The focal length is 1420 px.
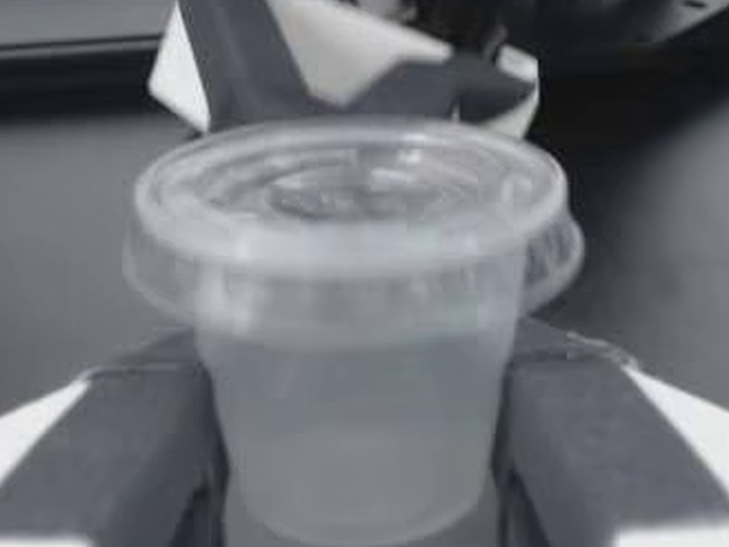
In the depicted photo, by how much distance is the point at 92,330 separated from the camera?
451 millimetres

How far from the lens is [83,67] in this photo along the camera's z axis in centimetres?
58.6

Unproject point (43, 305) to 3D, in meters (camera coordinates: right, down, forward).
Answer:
(-0.105, 0.011, 0.465)

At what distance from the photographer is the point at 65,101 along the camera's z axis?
57.6 centimetres

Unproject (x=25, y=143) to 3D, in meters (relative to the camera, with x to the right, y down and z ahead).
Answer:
(-0.132, -0.051, 0.553)

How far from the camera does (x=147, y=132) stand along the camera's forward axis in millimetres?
548

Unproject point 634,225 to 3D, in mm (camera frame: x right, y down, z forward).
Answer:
(87, -16, 459)

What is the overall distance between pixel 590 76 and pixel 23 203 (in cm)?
21.6

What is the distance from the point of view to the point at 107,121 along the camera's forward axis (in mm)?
559

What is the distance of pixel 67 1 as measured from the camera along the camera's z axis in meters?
0.656

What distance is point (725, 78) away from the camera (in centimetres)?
52.4

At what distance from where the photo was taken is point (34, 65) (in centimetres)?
58.9

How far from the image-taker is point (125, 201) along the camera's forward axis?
50.9 cm
